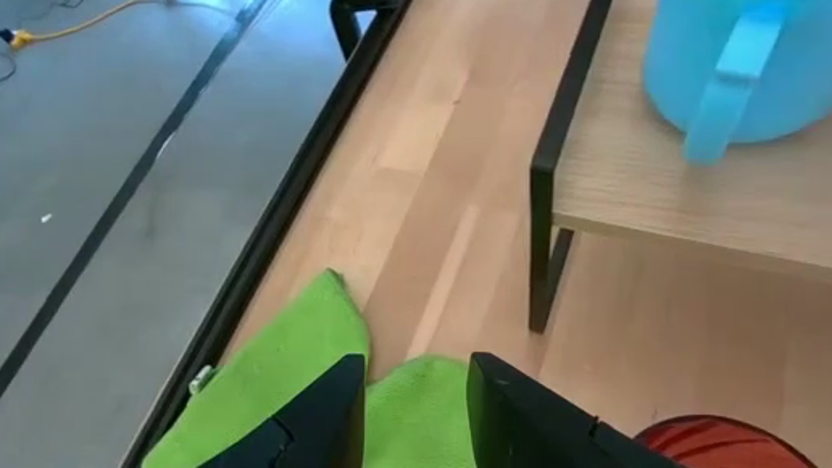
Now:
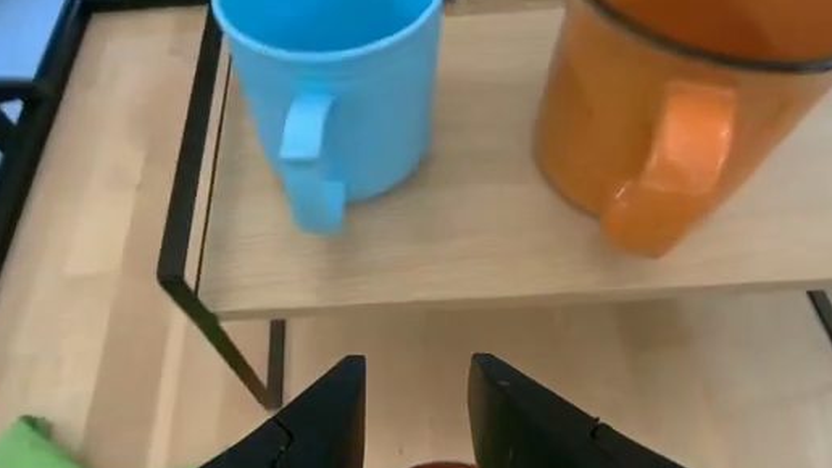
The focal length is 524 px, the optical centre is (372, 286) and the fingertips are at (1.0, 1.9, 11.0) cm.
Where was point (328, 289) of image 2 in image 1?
[670, 221]
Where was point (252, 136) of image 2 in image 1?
[630, 61]
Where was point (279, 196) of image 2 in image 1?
[643, 123]
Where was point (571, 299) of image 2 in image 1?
out of view
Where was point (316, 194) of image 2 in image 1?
[726, 117]
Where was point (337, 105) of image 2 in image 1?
[783, 33]
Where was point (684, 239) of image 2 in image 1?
out of view
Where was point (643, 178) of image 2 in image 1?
out of view
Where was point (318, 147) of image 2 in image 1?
[760, 67]
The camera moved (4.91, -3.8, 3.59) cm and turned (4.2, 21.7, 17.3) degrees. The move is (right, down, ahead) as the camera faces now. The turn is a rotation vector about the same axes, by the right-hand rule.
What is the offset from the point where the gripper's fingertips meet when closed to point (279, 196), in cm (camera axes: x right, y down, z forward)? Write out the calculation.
In image 1: (643, 123)
Lens distortion: small
Without the rotation = (643, 123) rotated by (-4.2, -21.7, -17.3) degrees = (377, 140)
Parallax in x = 377 - 279 = 98 px
Pixels from centre = 377 - 372 = 5 px
Depth = (focal length * move right - pixels from centre * move ahead) / parallax = (524 * 4.91 - 5 * 3.59) / 98 = (2572.84 - 17.95) / 98 = 2554.89 / 98 = 26.1 cm
Right of the camera = (x - centre x) * depth / focal length = (279 - 372) * 26.1 / 524 = -4.6 cm
Down from the camera = (y - centre y) * depth / focal length = (196 - 286) * 26.1 / 524 = -4.5 cm
Offset = (right, down, depth) - fingertips = (-4.6, -4.5, 26.1) - (1.0, 1.9, 11.0) = (-5.6, -6.4, 15.1) cm
Is that point where the fingertips would close? no
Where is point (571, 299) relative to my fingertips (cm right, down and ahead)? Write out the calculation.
In image 1: out of view, so can't triangulate
Depth by eye ~ 23.5 cm
Right of the camera = (x - centre x) * depth / focal length = (571 - 372) * 23.5 / 524 = 8.9 cm
Down from the camera = (y - centre y) * depth / focal length = (299 - 286) * 23.5 / 524 = 0.6 cm
Offset = (right, down, depth) - fingertips = (8.9, 0.6, 23.5) - (1.0, 1.9, 11.0) = (7.9, -1.3, 12.5) cm
Is that point where the fingertips would close? no
